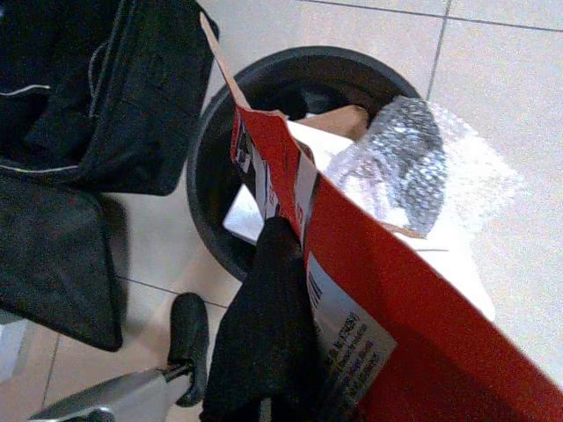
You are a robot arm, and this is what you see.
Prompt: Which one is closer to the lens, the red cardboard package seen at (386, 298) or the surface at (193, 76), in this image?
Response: red cardboard package seen at (386, 298)

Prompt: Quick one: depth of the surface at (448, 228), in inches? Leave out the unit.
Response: 11.1

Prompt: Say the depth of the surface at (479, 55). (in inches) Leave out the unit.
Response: 21.0

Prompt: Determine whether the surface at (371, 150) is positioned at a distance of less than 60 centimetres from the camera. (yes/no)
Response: yes

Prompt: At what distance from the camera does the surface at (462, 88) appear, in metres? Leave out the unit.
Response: 0.534

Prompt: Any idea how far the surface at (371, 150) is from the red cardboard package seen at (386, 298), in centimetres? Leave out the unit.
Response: 26.6

